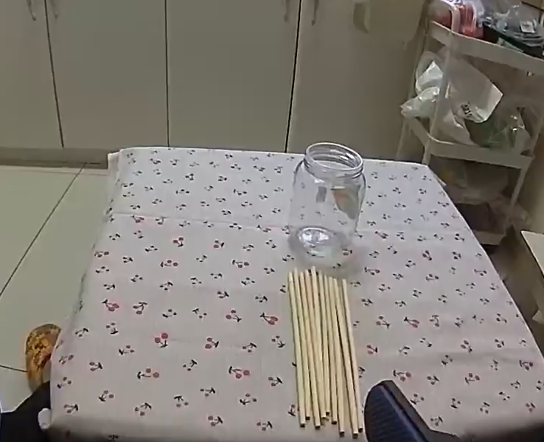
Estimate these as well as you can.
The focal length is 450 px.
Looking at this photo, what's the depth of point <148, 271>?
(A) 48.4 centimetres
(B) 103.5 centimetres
A

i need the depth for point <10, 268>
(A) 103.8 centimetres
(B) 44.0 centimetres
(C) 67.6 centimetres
A

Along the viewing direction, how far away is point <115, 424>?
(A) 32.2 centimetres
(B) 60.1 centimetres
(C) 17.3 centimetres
A

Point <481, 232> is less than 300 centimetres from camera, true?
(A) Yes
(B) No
A

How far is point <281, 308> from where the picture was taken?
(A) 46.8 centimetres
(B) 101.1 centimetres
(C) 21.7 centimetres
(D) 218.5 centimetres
A

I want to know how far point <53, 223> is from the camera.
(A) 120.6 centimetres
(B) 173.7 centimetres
A

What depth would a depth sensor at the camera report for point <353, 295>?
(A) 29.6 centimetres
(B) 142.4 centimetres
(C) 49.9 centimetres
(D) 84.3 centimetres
C

